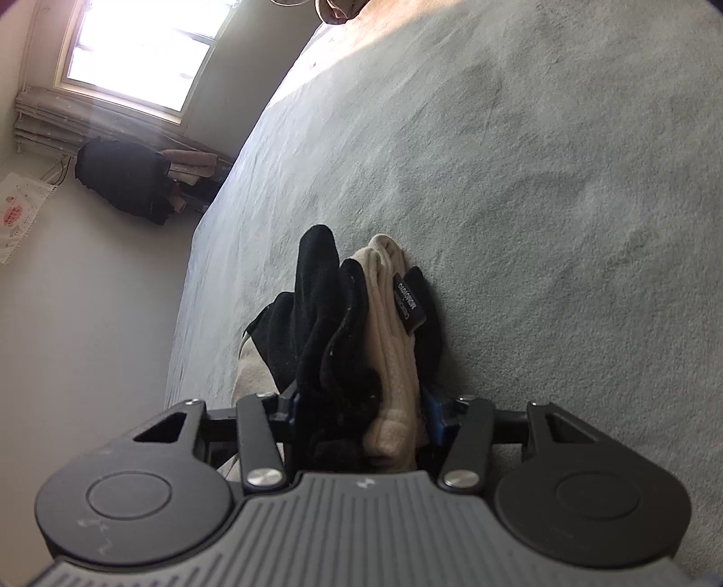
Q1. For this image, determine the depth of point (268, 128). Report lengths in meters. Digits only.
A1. 0.847

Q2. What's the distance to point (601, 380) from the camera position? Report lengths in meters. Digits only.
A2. 0.090

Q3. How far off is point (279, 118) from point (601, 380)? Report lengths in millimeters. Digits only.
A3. 888

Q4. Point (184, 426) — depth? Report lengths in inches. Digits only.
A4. 2.8

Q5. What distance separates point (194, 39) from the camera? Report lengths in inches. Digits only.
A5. 62.8

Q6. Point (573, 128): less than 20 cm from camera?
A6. Yes

